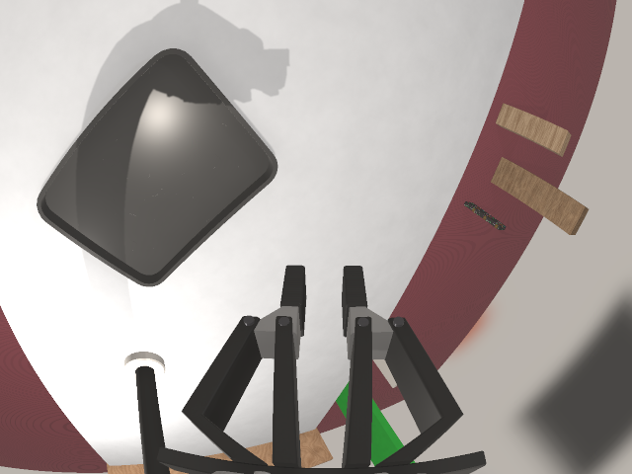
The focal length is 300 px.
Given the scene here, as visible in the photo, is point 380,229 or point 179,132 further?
point 380,229

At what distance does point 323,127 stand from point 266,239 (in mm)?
201

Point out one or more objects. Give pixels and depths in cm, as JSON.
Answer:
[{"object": "tray", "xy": [156, 171], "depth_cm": 35.1}]

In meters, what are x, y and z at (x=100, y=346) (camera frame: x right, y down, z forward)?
(-0.415, 0.210, 0.457)

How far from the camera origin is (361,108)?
433mm

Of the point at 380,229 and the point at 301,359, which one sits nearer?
the point at 380,229

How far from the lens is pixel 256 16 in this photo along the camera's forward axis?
0.296 metres

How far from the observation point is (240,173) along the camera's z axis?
16.06 inches

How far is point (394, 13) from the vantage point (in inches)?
14.06

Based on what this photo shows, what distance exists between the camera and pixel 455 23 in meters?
0.401

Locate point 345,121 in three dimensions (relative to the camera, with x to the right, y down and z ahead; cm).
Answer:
(4.4, -17.3, 43.5)

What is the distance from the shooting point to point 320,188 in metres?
0.485

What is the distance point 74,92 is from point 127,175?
131 millimetres

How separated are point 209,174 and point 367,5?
327 millimetres

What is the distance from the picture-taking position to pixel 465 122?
0.544 meters

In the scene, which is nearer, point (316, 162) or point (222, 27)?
point (222, 27)

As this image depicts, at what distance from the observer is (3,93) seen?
19.3 cm

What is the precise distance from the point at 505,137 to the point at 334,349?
2258 millimetres
